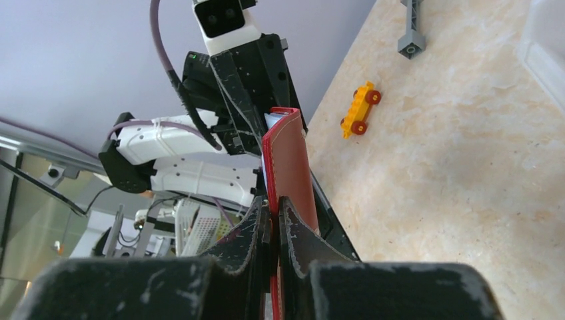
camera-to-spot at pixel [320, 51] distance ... 79 centimeters
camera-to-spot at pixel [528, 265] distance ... 27 centimeters
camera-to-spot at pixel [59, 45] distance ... 67 centimeters
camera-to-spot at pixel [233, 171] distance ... 57 centimeters
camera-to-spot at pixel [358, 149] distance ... 57 centimeters
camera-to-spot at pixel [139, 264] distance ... 3 centimeters
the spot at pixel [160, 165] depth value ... 53 centimeters
